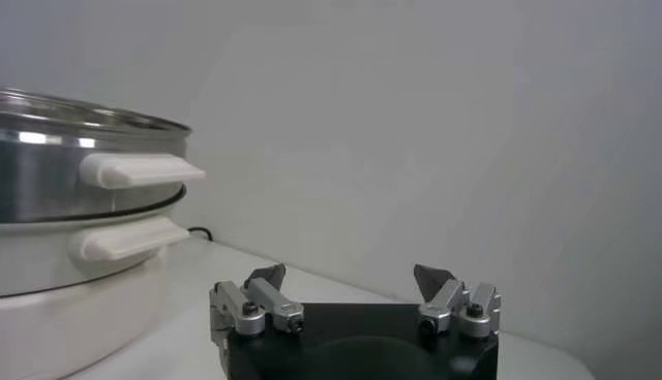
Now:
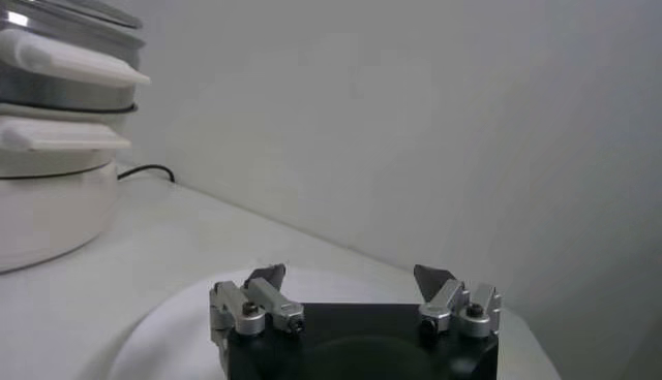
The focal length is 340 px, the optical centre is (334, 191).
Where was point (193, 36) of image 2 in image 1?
[223, 102]
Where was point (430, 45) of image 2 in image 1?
[455, 97]
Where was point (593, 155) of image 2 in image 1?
[633, 191]
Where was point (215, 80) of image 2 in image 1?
[246, 141]
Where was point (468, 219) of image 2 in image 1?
[508, 262]
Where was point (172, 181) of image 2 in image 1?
[210, 240]
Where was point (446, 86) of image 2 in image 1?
[474, 134]
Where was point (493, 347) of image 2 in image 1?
on the gripper
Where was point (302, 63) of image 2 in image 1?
[329, 121]
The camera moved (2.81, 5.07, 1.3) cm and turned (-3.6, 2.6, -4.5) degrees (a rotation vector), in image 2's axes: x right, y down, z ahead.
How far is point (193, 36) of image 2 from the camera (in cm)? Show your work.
Same point in image 1: (223, 102)
Lens distortion: small
With the camera's turn undone = (223, 102) rotated by (3.6, -2.6, 4.5) degrees = (212, 68)
Shift in y = 68 - 36 = 32 px
Pixels from centre = 68 - 191 = -123 px
Depth = (focal length * move down - pixels from centre * move ahead) / shift = (340 * 5.07 - (-123) * 1.3) / 32 = (1723.8 - (-159.9)) / 32 = 1883.7 / 32 = 58.9 cm
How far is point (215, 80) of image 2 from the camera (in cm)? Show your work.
Same point in image 1: (246, 141)
Lens distortion: small
With the camera's turn undone = (246, 141) rotated by (3.6, -2.6, 4.5) degrees = (233, 111)
Shift in y = 111 - 80 = 31 px
Pixels from centre = 111 - 191 = -80 px
Depth = (focal length * move down - pixels from centre * move ahead) / shift = (340 * 5.07 - (-80) * 1.3) / 31 = (1723.8 - (-104)) / 31 = 1827.8 / 31 = 59.0 cm
